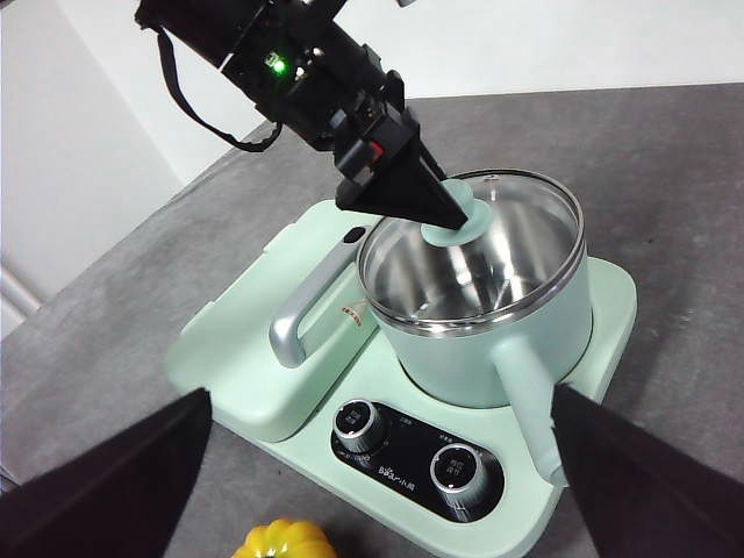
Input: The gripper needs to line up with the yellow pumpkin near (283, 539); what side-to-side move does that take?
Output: left by 67 mm
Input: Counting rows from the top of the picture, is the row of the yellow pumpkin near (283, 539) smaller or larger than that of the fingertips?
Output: larger
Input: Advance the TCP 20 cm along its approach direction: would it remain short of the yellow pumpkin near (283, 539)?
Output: no
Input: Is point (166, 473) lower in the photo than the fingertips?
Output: yes
